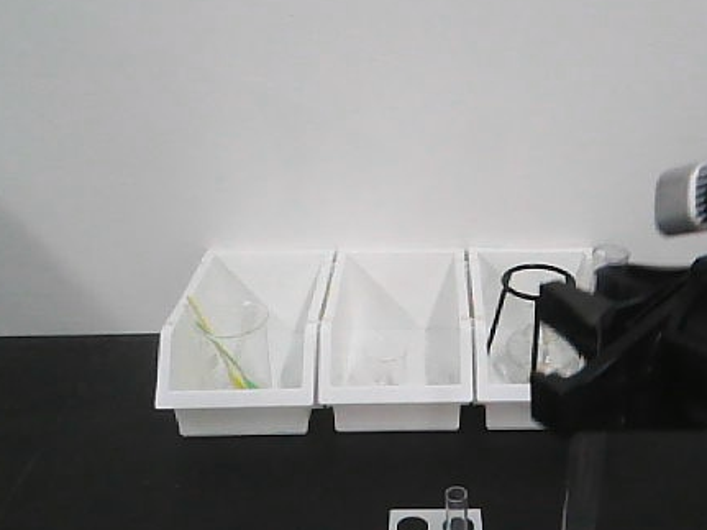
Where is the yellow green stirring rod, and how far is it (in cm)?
(241, 379), 90.0 cm
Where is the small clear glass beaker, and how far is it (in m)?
(384, 371), 0.923 m
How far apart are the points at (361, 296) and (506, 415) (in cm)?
26.4
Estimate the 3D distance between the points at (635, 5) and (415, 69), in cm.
25.0
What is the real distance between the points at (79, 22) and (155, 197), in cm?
20.7
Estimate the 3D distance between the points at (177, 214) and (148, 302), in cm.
13.1
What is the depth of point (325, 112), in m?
0.914
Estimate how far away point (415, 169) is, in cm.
94.7
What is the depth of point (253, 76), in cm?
89.9
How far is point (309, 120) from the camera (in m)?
0.918
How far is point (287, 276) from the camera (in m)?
0.981
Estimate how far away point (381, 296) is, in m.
1.002
